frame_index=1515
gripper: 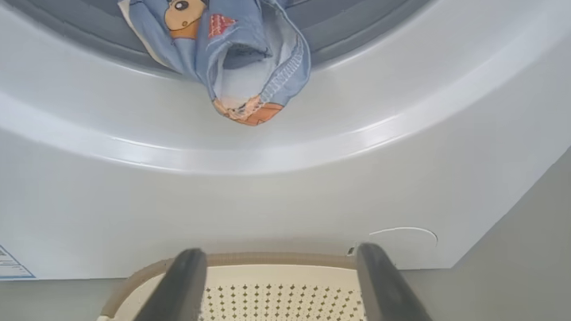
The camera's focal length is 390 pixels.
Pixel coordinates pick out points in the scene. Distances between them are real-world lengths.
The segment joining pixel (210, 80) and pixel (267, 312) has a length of 11.9 inches.
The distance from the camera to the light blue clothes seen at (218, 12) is 8.6 inches.
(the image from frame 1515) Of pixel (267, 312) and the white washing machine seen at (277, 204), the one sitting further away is pixel (267, 312).
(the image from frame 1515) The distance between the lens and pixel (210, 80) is 8.4 inches.
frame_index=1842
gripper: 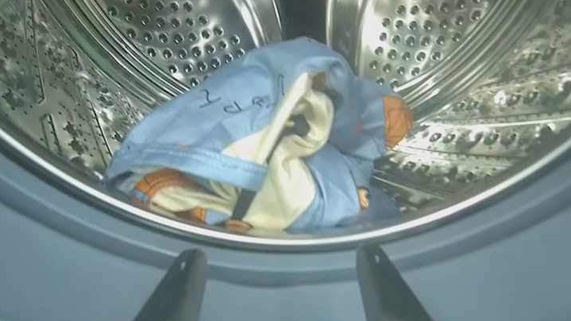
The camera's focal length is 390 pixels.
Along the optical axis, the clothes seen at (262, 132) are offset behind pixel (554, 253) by 2.4 inches.
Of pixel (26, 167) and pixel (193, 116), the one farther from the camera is pixel (193, 116).
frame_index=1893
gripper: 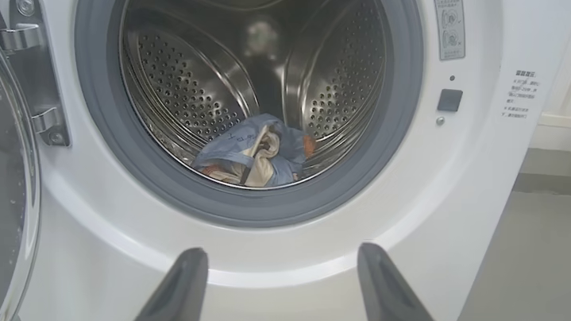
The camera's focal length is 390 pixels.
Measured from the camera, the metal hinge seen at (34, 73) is 14.6 inches away.
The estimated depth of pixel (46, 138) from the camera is 15.9 inches.
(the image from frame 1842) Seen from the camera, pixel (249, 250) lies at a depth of 7.6 inches.
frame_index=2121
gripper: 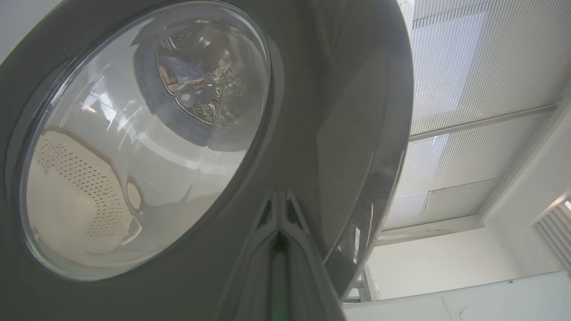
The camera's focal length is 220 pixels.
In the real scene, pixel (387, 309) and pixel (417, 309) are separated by 7.3 inches, point to point.
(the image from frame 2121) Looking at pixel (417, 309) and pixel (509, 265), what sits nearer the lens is pixel (417, 309).
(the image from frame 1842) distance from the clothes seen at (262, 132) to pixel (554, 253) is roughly 5.3 inches
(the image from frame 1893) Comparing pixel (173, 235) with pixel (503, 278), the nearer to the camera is pixel (173, 235).
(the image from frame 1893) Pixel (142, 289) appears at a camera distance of 18.4 inches.
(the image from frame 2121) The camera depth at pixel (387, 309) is 57.8 inches.
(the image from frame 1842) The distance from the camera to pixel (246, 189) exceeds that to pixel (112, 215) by 1.1 inches.
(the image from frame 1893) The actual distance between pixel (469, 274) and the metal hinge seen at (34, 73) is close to 20.8 inches.
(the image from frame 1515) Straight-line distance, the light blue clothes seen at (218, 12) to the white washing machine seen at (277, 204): 7.3 inches.
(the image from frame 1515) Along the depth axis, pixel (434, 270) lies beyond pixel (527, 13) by 10.6 inches.
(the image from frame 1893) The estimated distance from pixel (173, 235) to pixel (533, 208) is 47.1 inches.
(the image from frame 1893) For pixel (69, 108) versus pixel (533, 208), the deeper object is pixel (533, 208).
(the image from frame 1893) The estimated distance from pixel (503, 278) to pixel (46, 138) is 37.0 inches.
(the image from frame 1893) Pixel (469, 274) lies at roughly 18.8 inches from the camera.
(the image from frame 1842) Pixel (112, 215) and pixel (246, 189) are 2.6 inches apart.
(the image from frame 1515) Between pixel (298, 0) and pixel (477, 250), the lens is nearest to pixel (298, 0).
